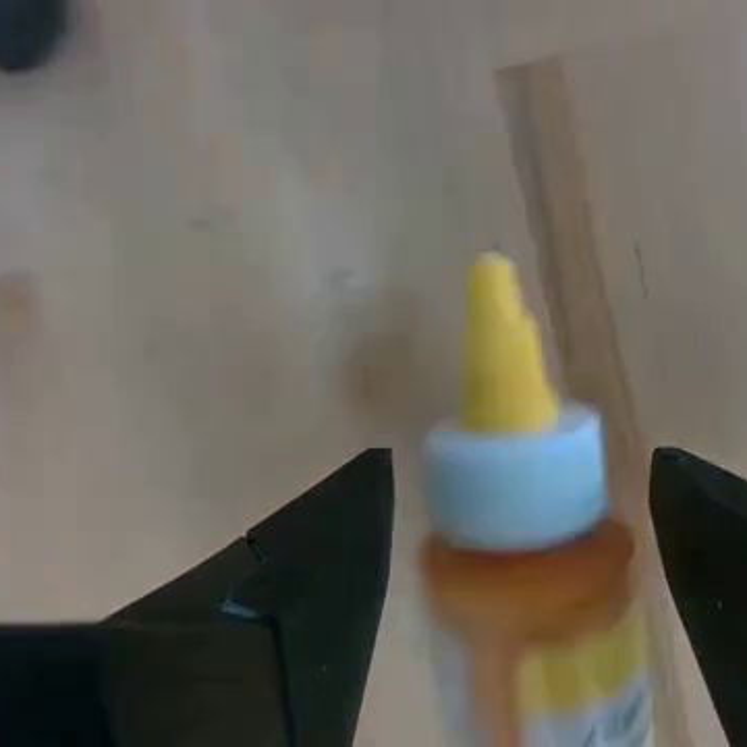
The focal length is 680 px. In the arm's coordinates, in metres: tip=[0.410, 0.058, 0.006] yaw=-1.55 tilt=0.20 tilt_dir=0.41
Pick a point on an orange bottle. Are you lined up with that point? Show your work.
Orange bottle: pixel (528, 561)
Going straight down, the gripper lands at: (539, 487)
Error right in the picture ≈ -0.001 m
Error up in the picture ≈ -0.011 m
Picture right, in the arm's axes = (cos(yaw), sin(yaw)) = (cos(-1.55), sin(-1.55)) = (0.021, -1.000)
Picture up, in the arm's axes = (-sin(yaw), cos(yaw)) = (1.000, 0.021)
Move = error right × picture right + error up × picture up = -0.001 × (0.021, -1.000) + (-0.011) × (1.000, 0.021) = (-0.011, 0.001) m
Goal = tip + move = (0.410, 0.058) + (-0.011, 0.001) = (0.399, 0.059) m
Length of the move = √((-0.011)² + 0.001²) = 0.011 m
Lined up (within 0.02 m)? 0.011 < 0.02, so yes
